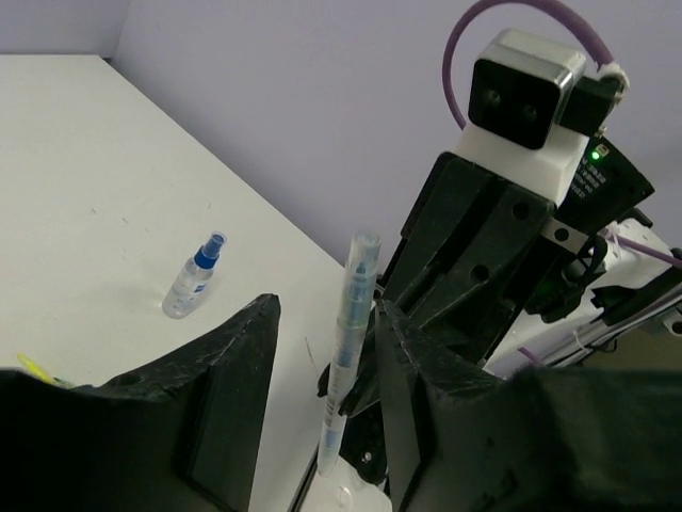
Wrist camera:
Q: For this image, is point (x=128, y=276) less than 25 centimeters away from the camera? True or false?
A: False
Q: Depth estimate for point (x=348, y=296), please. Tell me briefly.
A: The camera is 12 centimeters from point (x=348, y=296).
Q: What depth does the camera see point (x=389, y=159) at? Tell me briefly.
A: I'd say 72 centimeters.
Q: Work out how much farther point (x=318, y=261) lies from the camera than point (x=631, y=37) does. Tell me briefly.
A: Just about 21 centimeters.
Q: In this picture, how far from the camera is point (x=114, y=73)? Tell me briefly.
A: It's about 76 centimeters away.
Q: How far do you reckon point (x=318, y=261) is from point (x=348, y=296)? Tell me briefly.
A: Best guess: 63 centimeters.
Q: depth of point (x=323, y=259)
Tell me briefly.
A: It's 76 centimeters away.
